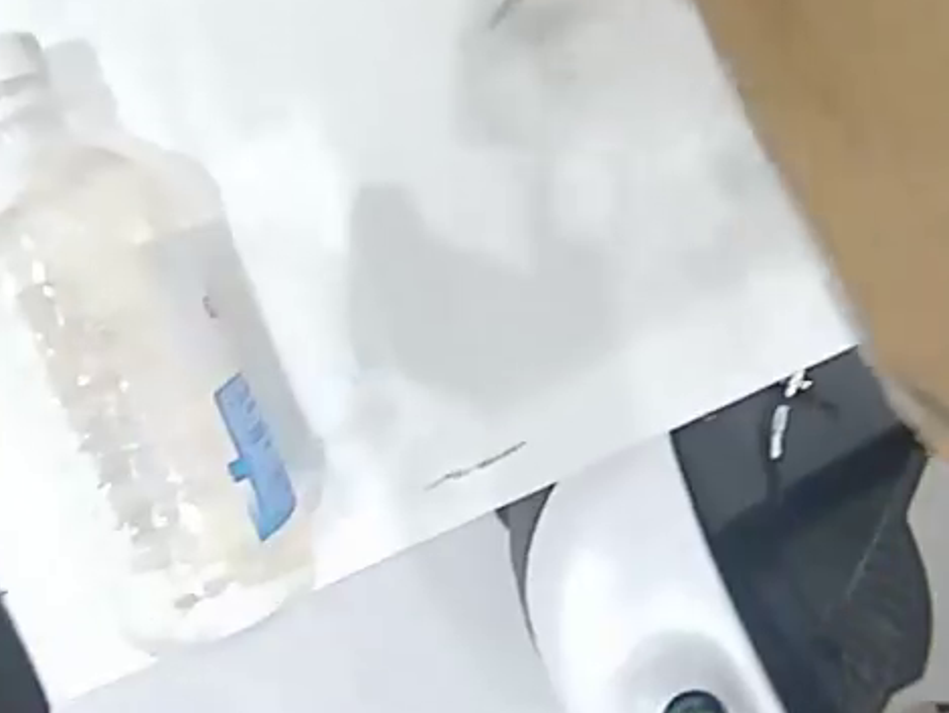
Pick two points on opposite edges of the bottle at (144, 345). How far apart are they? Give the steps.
True span ≈ 19.5 cm
Edge pixels: (9, 35), (261, 614)
Apparent span = sqrt((261 - 9)^2 + (614 - 35)^2) = 631 px
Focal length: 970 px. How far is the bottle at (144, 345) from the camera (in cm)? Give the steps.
Depth = focal length * true span / apparent span = 970 * 19.5 / 631 = 30.0 cm
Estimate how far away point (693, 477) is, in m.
0.728
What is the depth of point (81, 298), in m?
0.301
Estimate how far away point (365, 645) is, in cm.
107.7
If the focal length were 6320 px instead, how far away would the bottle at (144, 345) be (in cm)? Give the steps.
Depth = focal length * true span / apparent span = 6320 * 19.5 / 631 = 195.3 cm
